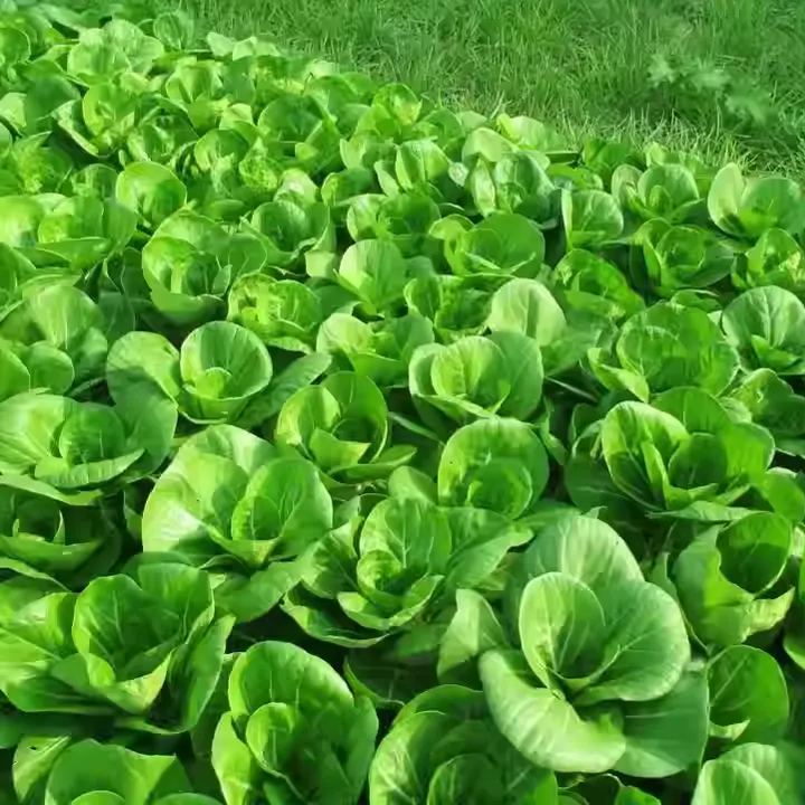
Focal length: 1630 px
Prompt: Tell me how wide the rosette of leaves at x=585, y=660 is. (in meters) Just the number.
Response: 0.26

